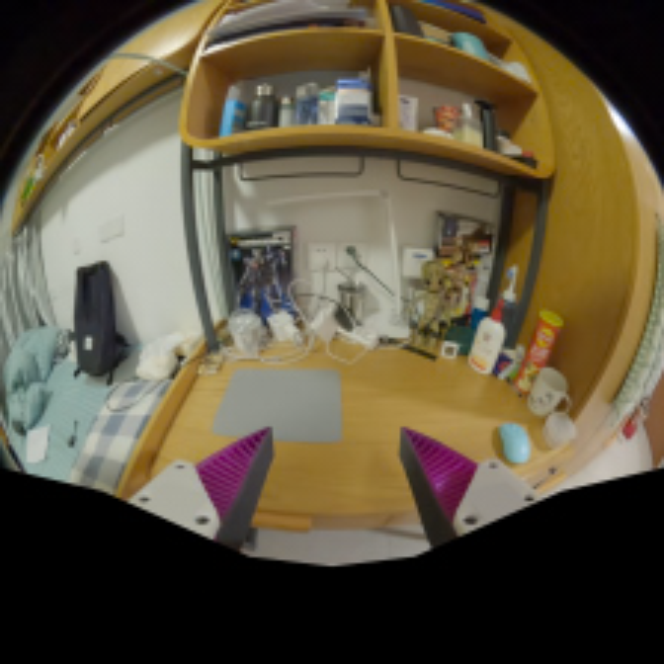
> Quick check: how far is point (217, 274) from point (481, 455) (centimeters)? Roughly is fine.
~87 cm
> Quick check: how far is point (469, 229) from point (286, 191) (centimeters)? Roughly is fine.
~54 cm
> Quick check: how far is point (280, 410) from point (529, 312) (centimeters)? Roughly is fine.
~72 cm
